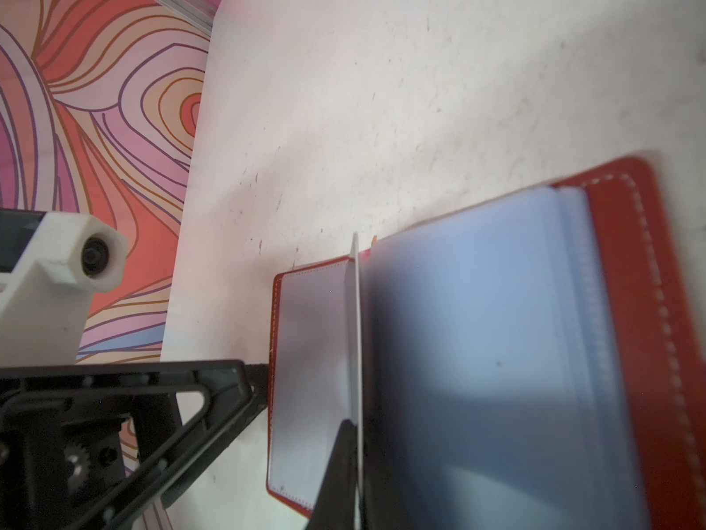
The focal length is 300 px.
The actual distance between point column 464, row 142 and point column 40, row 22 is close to 0.677 m.
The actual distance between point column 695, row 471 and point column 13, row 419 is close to 0.162 m.
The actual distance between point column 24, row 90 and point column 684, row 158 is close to 0.683 m.
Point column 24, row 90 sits 0.423 m from the camera.
